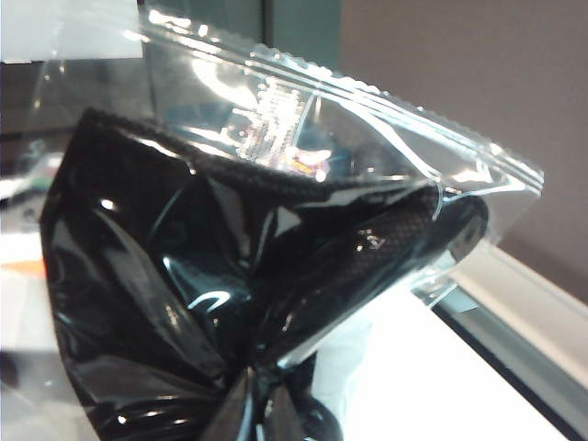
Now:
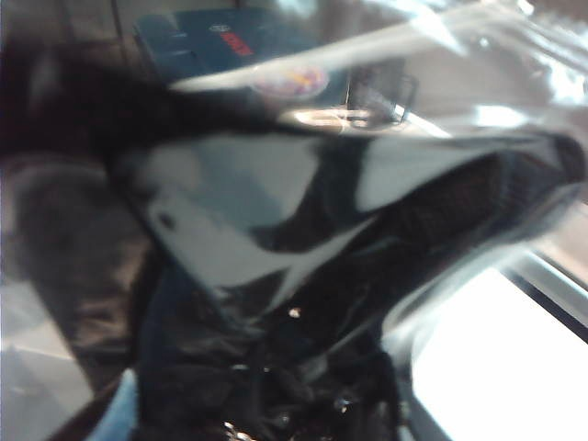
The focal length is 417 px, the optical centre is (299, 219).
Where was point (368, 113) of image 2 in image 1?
hidden
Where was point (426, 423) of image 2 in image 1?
on the gripper
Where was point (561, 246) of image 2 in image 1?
[553, 337]
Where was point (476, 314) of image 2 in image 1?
[462, 406]
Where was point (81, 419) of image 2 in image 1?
on the gripper
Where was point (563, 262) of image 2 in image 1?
[554, 354]
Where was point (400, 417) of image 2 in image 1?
on the gripper
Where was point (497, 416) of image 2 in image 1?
out of view
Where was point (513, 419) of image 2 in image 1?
out of view
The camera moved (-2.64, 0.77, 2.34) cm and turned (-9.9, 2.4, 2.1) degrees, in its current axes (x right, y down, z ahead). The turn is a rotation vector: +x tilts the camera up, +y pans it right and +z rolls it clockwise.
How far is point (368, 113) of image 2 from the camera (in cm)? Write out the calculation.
Match in image 1: hidden, so can't triangulate
Depth ≈ 65.3 cm
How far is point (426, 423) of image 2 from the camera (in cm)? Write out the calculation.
Match in image 1: it moves with the camera, so can't triangulate
Depth ≈ 8.1 cm
